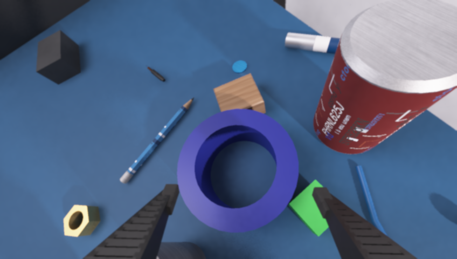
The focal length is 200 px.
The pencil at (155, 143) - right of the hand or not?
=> nope
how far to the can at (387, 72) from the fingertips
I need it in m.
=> That's about 0.103 m.
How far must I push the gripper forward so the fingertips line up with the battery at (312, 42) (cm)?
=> About 17.1 cm.
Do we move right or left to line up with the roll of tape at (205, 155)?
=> I'm going with left.
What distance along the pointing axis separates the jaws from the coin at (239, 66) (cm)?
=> 18.8 cm more.
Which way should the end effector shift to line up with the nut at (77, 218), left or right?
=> Left, as far as I can tell.
